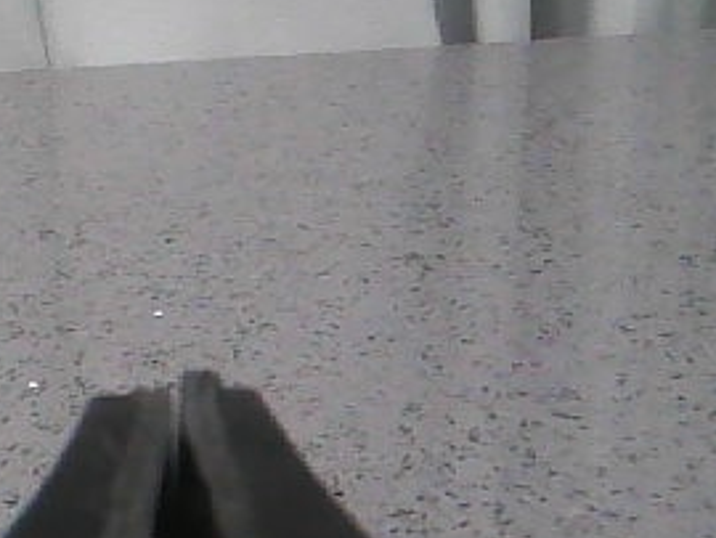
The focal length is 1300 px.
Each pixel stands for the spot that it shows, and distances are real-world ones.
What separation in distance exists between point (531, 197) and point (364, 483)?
0.179 m

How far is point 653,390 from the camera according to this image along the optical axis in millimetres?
328

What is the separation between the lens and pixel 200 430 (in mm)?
109

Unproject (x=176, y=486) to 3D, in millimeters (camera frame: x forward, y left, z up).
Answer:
(112, 16, -19)

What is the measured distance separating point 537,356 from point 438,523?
0.077m

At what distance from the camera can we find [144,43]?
2.021ft

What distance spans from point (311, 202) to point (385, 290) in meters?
0.074

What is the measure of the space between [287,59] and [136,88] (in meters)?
0.079

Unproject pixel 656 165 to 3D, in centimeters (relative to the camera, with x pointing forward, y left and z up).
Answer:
(47.2, -10.3, 3.7)

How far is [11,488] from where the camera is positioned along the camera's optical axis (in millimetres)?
289

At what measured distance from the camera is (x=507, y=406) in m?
0.321

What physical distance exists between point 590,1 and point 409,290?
0.316 meters

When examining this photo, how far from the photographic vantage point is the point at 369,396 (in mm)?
327

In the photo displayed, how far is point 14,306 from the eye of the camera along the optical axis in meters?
0.375

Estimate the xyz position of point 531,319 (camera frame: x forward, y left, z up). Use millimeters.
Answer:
(363, -46, -13)

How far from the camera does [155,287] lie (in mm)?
386

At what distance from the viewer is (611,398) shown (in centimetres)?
32.4

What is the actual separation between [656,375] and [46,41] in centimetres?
38.0
